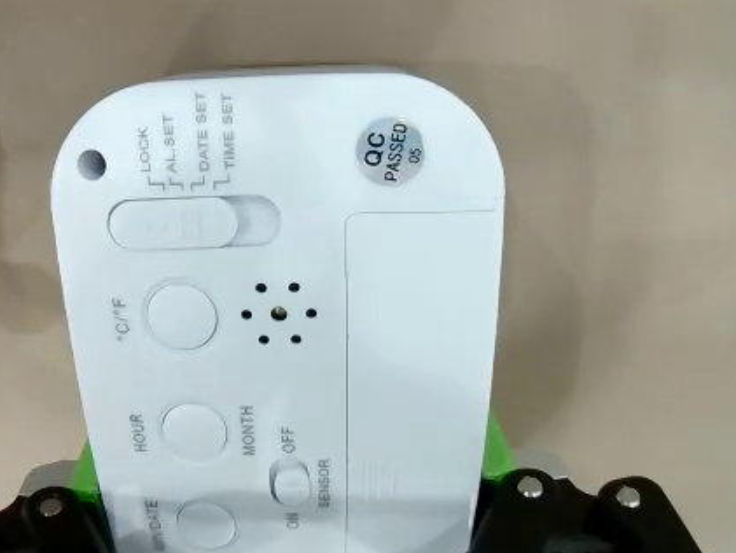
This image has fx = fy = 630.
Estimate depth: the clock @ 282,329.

0.096 meters

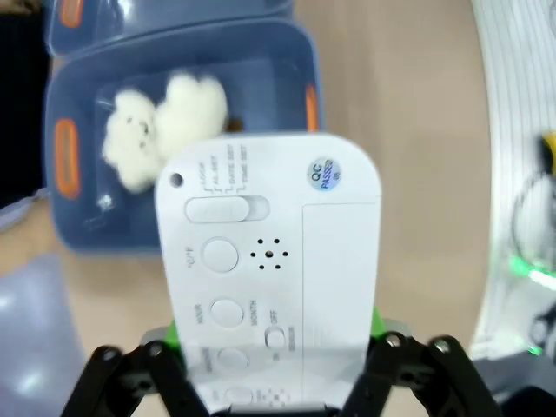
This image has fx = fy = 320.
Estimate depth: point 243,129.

0.339 meters

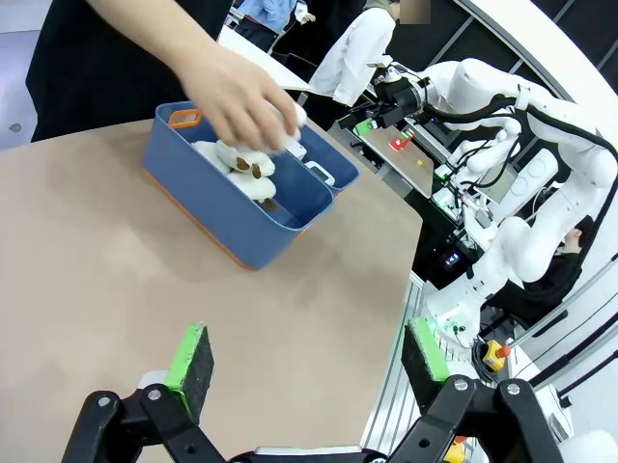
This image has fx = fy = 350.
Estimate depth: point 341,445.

0.361 meters

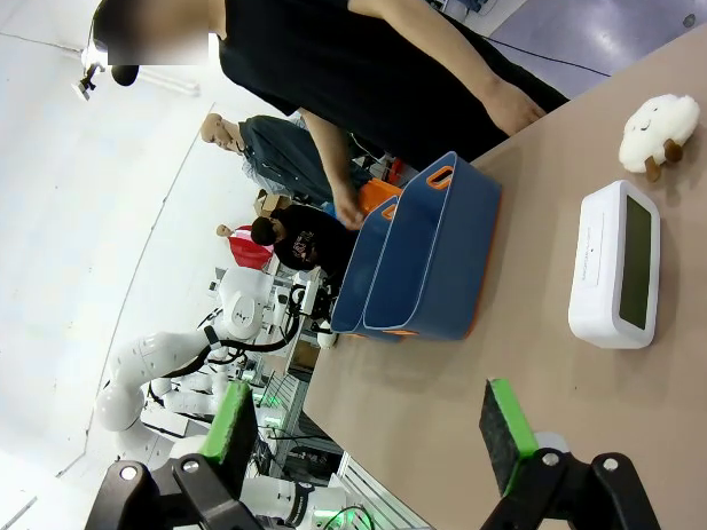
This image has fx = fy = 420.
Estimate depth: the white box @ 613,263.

0.276 meters

